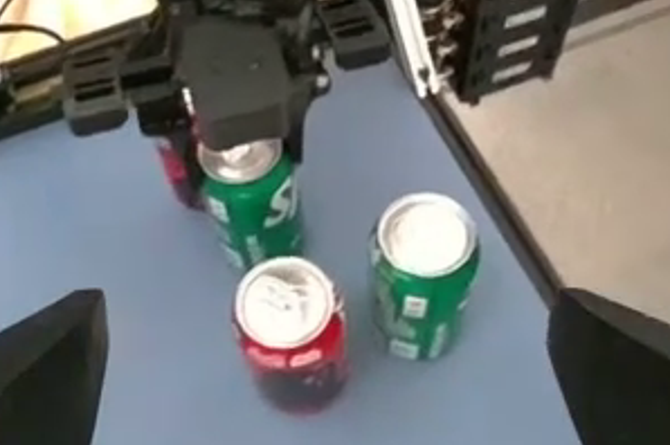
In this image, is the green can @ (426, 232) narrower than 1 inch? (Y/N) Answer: N
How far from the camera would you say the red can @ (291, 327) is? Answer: about 15.7 inches
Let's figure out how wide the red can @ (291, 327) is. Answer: about 2.3 inches
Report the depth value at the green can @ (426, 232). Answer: about 16.4 inches
